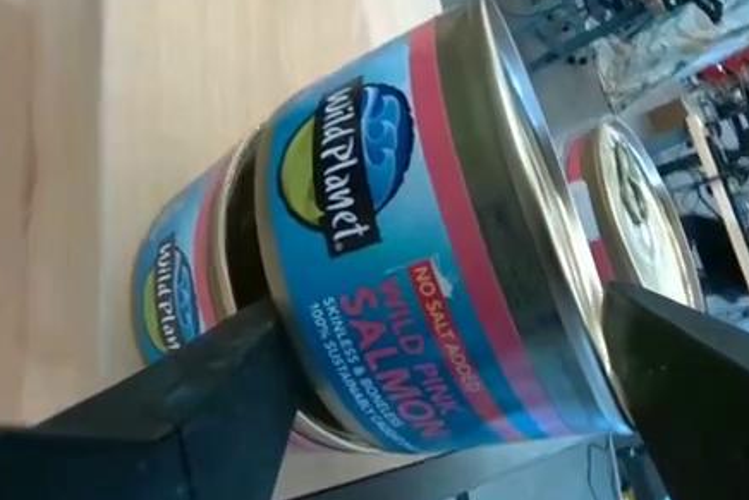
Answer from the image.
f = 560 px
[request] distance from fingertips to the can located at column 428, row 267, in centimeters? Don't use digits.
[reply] three centimetres
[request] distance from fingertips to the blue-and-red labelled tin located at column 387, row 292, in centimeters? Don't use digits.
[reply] three centimetres
